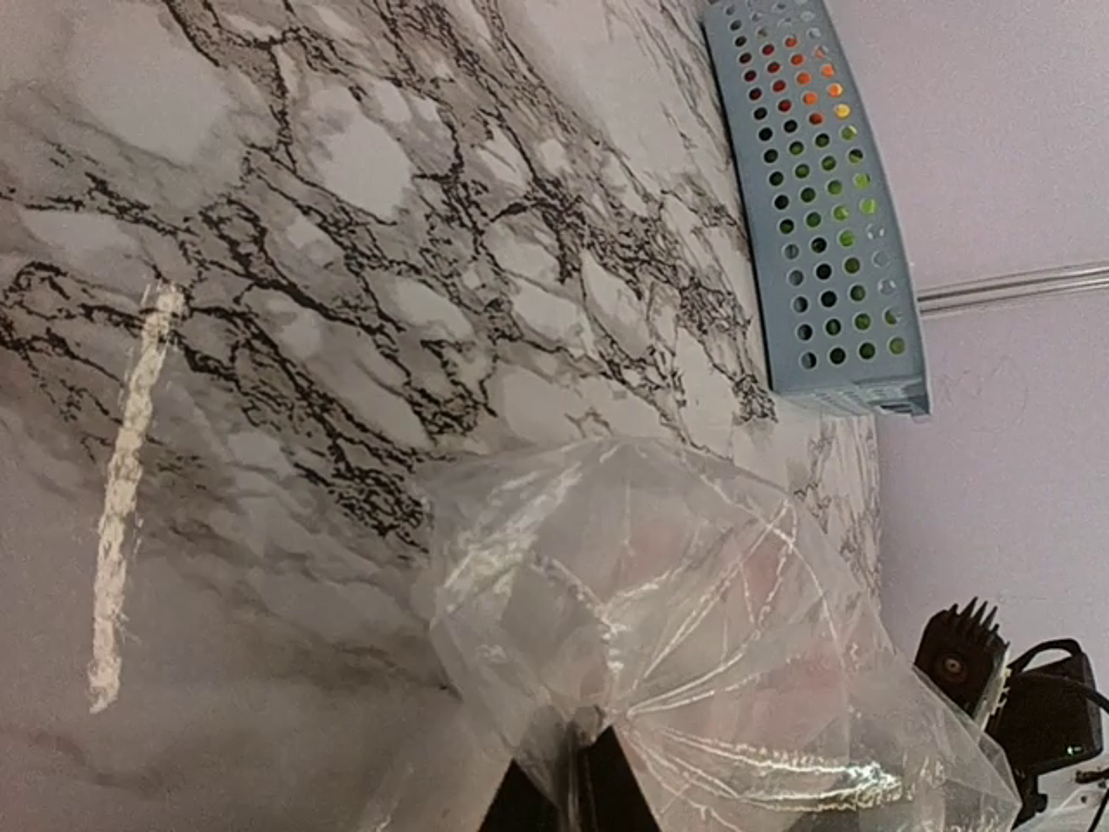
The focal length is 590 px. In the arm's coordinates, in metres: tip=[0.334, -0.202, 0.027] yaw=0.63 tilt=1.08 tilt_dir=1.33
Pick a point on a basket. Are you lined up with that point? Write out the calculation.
Basket: at (841, 321)
Where the gripper would land if lowered vertically: (475, 708)
Offset right in the image ≈ 0.205 m
Offset up in the image ≈ 0.130 m
Image right, in the arm's axes = (cos(yaw), sin(yaw)) = (cos(0.63), sin(0.63)) = (0.808, 0.589)
Image up, in the arm's axes = (-sin(yaw), cos(yaw)) = (-0.589, 0.808)
Move = offset right · image right + offset up · image up = 0.205 · (0.808, 0.589) + 0.130 · (-0.589, 0.808) = (0.089, 0.226) m
Target = tip + move = (0.334, -0.202) + (0.089, 0.226) = (0.423, 0.024) m
Distance to move = √(0.089² + 0.226²) = 0.243 m
Lined up (within 0.02 m)? 0.243 ≥ 0.02, so no
